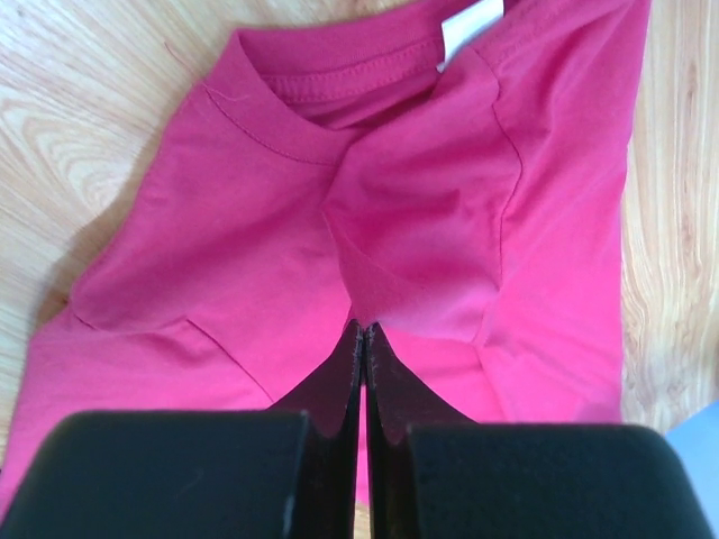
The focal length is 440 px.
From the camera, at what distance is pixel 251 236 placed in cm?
19.9

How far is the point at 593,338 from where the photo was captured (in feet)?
1.22

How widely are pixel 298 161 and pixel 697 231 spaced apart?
346 mm

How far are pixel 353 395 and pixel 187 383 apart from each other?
18.9 cm

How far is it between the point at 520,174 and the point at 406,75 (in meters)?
0.09

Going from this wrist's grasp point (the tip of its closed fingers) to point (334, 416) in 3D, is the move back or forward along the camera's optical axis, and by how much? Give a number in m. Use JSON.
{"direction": "back", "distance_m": 0.076}

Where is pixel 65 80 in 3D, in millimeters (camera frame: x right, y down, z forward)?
(-101, -65, 145)

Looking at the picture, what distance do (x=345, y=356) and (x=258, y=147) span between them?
0.10 meters

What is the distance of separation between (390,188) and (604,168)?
132 mm

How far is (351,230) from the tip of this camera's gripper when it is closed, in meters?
0.07

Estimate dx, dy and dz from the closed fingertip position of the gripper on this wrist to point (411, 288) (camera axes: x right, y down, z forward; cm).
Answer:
(2.1, -1.3, 5.0)

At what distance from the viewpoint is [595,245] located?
0.30 m

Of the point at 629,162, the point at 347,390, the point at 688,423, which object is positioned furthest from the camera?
the point at 688,423

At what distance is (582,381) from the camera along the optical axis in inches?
16.20

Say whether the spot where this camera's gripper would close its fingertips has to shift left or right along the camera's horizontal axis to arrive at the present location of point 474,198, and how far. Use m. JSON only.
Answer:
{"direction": "right", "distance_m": 0.057}

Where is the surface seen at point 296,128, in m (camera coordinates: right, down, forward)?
(-0.028, -0.057, 0.173)

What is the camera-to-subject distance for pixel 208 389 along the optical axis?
0.25 meters

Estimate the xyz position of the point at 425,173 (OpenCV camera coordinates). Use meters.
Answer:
(0.028, -0.048, 0.211)

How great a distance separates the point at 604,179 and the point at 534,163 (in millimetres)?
61

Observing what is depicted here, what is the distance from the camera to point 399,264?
0.21 meters

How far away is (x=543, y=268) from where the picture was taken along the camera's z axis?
295 mm

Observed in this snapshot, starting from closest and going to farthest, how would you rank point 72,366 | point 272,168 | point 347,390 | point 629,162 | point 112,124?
1. point 347,390
2. point 112,124
3. point 272,168
4. point 72,366
5. point 629,162

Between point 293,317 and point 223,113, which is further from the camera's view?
point 293,317

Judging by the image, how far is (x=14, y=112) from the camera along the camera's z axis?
0.476 feet

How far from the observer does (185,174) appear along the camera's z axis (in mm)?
169

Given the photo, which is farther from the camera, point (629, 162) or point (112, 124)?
point (629, 162)

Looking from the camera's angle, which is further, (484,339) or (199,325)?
(484,339)
